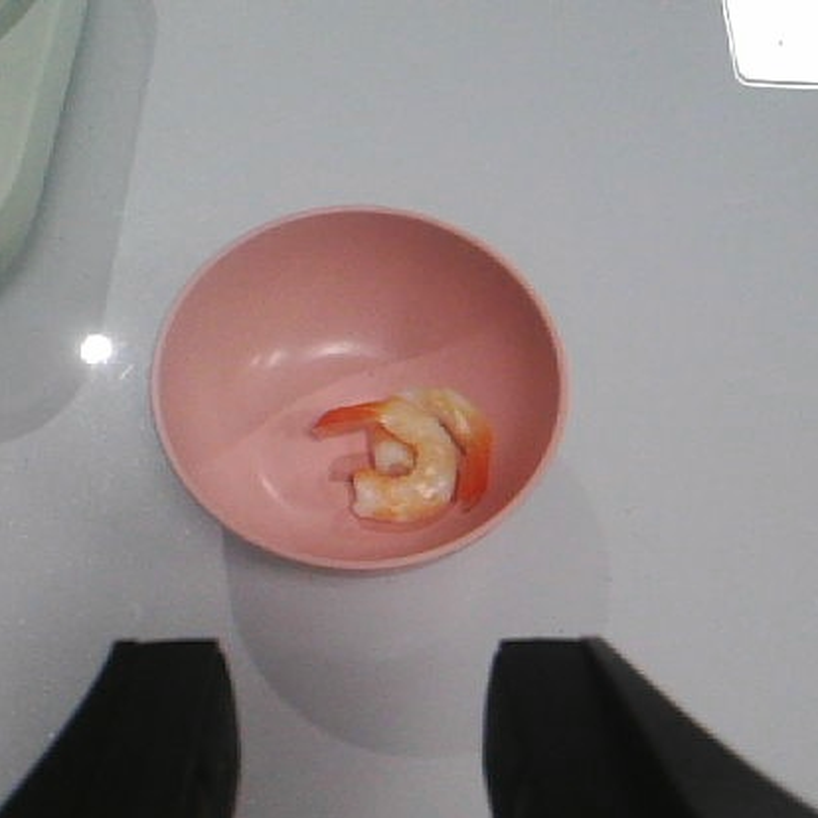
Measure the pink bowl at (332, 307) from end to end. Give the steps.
Real span ~ 13.3 cm
Opposite edges: (153, 388), (566, 388)
Span in the image = 566 - 153 = 413 px
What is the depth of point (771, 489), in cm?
36.3
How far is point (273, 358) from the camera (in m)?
0.37
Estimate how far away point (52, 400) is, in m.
0.38
